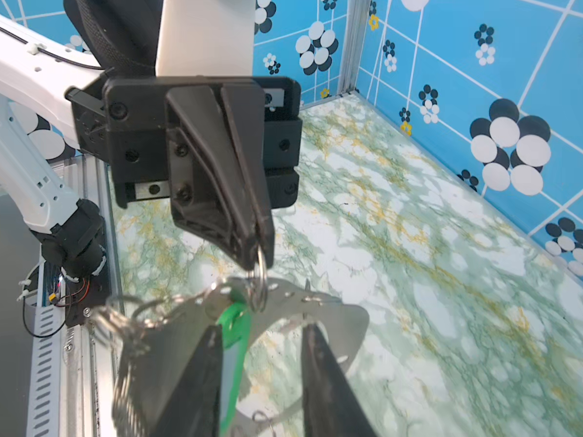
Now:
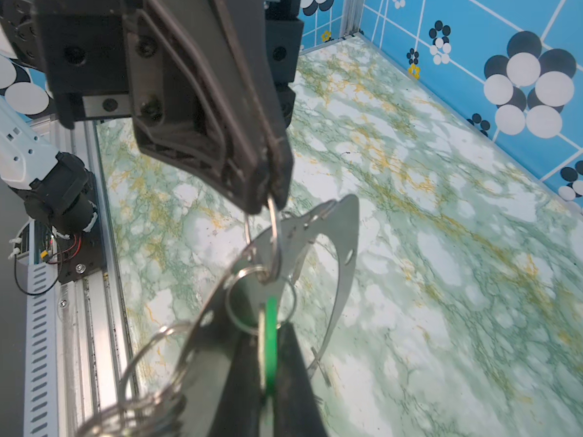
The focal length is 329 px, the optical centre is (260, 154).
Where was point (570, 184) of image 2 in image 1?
[555, 239]
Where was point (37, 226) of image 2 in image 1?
[47, 267]
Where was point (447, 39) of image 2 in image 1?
[435, 101]
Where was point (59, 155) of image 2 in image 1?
[79, 202]
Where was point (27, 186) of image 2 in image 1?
[48, 230]
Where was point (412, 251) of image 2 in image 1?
[409, 302]
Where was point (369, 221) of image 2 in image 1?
[367, 274]
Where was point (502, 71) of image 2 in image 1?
[486, 133]
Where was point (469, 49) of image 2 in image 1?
[455, 112]
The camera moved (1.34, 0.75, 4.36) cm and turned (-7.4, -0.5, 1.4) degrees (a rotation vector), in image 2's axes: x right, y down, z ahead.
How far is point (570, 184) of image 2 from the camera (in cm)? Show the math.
Same point in image 1: (555, 239)
Lens distortion: small
Without the rotation = (555, 239) rotated by (7.4, 0.5, -1.4) degrees = (555, 188)
Parallax in x = 555 - 570 = -15 px
Pixels from centre = 555 - 260 = 295 px
Depth = (focal length * move right - pixels from centre * move ahead) / parallax = (329 * 1.34 - 295 * 4.36) / (-15) = (440.86 - 1286.2) / (-15) = -845.34 / (-15) = 56.4 cm
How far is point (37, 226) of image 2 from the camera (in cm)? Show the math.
Same point in image 1: (47, 267)
Lens distortion: small, but non-square pixels can throw off triangulation
Depth by eye ~ 57.8 cm
